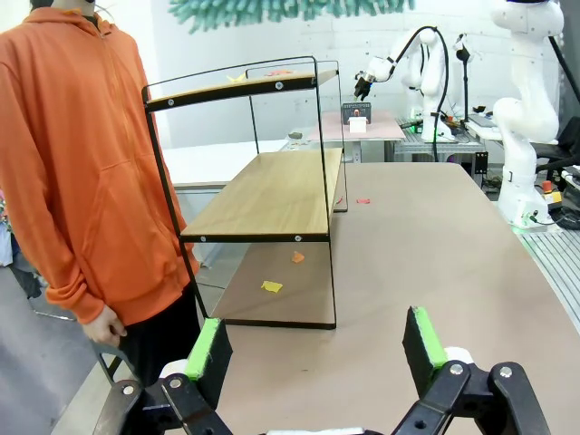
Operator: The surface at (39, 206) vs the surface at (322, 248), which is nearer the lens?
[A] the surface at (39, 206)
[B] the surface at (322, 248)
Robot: [A]
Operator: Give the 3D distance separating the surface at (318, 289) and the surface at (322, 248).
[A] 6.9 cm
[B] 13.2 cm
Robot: [B]
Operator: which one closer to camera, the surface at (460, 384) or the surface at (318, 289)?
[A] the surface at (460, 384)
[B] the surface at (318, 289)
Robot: [A]
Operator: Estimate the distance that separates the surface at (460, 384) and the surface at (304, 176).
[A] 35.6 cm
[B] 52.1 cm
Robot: [B]
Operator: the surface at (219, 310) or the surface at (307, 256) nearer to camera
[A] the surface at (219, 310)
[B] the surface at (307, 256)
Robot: [A]
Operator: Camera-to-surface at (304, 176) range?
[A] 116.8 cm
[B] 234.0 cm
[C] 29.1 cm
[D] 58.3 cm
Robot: [D]
